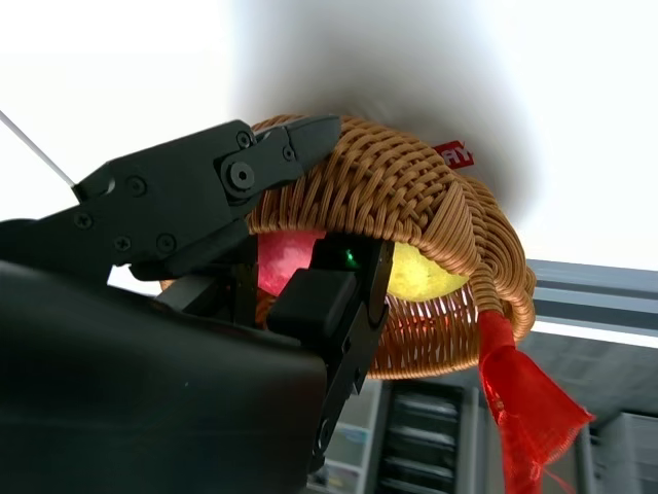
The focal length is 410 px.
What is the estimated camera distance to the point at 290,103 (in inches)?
9.17

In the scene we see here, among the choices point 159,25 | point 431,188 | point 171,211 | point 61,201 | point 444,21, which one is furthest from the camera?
point 61,201

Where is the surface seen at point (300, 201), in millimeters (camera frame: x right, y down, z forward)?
(-11, -17, 138)

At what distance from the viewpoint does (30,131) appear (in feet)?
1.035

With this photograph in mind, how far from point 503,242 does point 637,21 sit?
99 millimetres

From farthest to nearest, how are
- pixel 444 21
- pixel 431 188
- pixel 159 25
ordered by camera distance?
pixel 159 25, pixel 444 21, pixel 431 188

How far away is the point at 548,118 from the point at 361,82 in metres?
0.097

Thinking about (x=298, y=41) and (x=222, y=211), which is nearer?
(x=222, y=211)

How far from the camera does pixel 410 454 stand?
3.014m

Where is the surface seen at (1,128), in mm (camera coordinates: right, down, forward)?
(-264, -97, 320)

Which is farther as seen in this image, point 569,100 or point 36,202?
point 36,202

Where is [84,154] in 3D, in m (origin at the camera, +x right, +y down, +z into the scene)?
(-0.201, -0.077, 0.327)

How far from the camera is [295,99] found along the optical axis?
230 millimetres

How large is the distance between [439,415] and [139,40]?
3328mm

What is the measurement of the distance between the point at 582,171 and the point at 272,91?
179mm

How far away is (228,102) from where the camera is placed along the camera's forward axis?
0.245 m

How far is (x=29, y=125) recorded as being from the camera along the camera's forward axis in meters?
0.309

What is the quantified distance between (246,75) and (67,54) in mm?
113

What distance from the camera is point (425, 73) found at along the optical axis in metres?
0.200

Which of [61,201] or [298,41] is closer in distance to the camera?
[298,41]

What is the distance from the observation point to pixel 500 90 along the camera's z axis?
0.648ft

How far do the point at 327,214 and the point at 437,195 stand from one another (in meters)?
0.042

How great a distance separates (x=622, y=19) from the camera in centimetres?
15.8
